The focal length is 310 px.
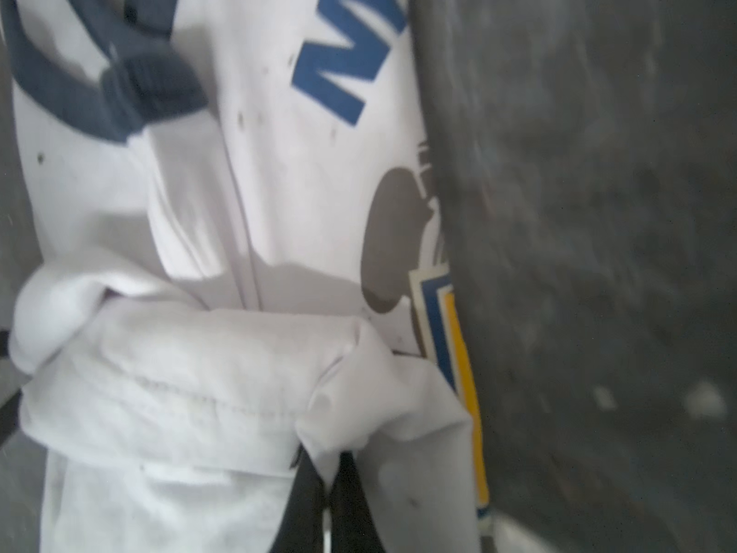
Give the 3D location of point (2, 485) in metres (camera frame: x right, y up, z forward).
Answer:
(-0.265, -0.142, 0.192)

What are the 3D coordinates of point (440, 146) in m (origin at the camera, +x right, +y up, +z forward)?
(0.017, 0.031, 0.082)

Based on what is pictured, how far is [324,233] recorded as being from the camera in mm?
90

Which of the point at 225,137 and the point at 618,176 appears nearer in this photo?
the point at 618,176

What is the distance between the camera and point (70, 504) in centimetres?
10.6

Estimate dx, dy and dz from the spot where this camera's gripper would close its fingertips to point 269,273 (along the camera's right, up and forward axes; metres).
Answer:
(-0.019, 0.051, 0.002)

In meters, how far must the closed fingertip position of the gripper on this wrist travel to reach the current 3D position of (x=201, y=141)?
0.101

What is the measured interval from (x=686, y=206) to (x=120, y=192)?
16.3 cm

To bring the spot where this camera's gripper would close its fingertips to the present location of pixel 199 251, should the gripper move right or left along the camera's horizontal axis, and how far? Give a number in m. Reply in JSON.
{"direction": "left", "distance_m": 0.042}

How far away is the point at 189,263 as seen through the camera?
94mm

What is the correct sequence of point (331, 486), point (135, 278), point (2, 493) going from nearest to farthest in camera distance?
point (331, 486), point (135, 278), point (2, 493)

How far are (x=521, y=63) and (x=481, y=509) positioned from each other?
105 mm

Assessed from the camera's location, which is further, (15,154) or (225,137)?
(15,154)

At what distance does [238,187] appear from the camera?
95mm

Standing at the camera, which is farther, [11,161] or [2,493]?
[2,493]

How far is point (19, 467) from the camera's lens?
180 mm

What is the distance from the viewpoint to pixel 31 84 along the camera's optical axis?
122 mm

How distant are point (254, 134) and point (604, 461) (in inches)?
4.75

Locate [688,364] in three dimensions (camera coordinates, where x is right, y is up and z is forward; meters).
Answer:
(0.065, -0.017, 0.073)

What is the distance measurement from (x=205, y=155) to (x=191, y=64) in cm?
3.0

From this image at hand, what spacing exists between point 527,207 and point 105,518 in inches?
6.63

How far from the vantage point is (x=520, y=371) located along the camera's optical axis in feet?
0.269

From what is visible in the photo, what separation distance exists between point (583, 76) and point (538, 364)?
61 millimetres

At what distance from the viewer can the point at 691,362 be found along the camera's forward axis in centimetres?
7.2

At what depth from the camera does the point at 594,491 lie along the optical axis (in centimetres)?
8.0

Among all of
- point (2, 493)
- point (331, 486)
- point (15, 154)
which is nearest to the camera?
point (331, 486)

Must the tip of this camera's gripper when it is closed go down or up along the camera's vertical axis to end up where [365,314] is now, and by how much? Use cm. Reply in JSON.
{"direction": "up", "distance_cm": 4.0}
